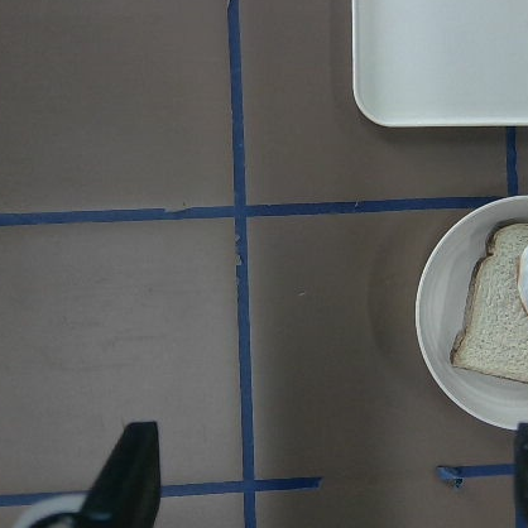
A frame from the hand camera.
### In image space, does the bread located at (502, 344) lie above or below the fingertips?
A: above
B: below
A

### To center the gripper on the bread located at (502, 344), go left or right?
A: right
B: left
A

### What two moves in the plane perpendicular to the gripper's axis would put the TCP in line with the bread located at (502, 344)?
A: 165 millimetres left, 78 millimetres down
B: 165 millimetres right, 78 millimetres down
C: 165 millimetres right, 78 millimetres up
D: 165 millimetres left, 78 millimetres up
B

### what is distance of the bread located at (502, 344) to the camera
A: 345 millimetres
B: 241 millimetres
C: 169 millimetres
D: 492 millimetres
D

